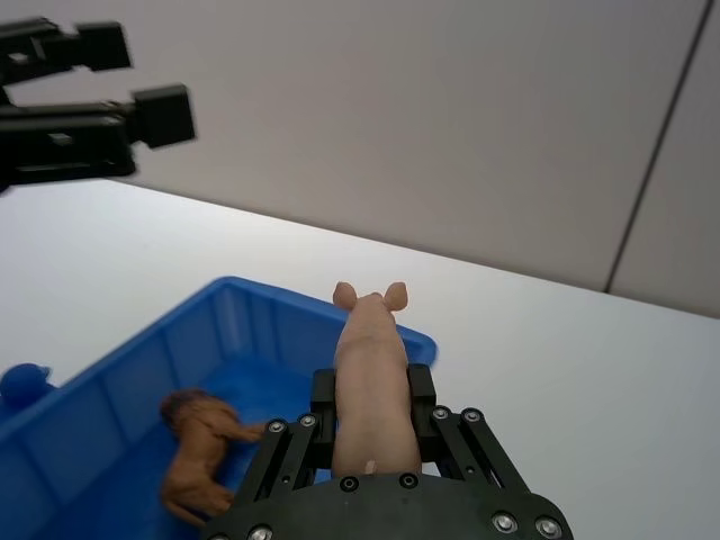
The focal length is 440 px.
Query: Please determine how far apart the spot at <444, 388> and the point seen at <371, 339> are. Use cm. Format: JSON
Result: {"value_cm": 20.6}
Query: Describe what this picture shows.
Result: A black gripper holds a toy animal above a white table, near a blue bin with a brown toy animal inside, while part of another black gripper shows at the upper left.
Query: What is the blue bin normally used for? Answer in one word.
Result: Storage
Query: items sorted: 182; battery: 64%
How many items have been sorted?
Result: 182 items have been sorted.
